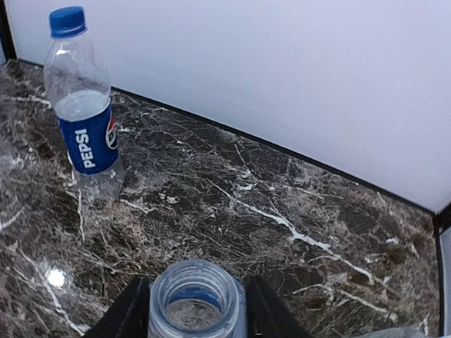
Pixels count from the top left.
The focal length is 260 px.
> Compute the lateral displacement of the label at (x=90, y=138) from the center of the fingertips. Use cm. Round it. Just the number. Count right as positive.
-11
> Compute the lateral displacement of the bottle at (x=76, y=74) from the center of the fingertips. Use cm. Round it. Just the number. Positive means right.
-10
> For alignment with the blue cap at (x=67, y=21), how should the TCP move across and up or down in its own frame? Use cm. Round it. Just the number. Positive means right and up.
[-10, 11]
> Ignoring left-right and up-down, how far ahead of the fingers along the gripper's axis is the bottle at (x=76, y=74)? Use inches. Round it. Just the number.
6
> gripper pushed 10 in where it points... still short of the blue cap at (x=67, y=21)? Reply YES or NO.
NO
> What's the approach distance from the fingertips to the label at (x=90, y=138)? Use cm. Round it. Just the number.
16
